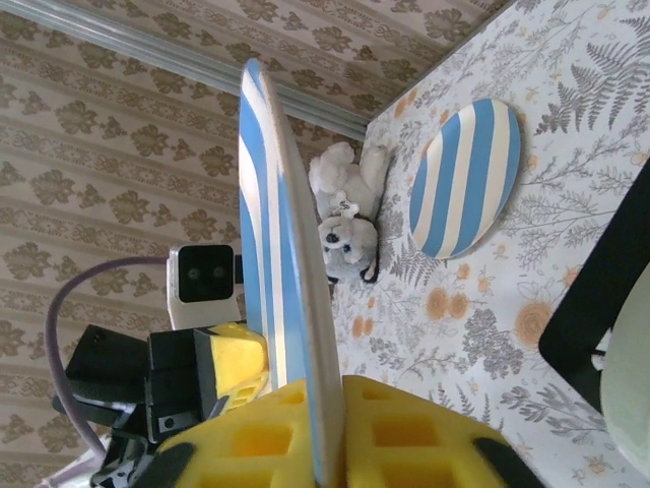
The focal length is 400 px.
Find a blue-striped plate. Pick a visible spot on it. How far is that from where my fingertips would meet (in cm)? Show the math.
Where the fingertips would meet: at (333, 394), depth ≈ 9.3 cm
Blue-striped plate: at (465, 175), depth ≈ 48.9 cm
Forward = object depth - fingertip depth = 48.9 - 9.3 = 39.6 cm
Right of the fingertips ≈ 16.9 cm
Down from the fingertips ≈ -12.0 cm
Total distance = √(forward² + right² + down²) = √(39.6² + 16.9² + (-12.0)²) = 44.7 cm
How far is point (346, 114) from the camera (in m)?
0.92
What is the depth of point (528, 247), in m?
0.37
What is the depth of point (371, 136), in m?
0.84
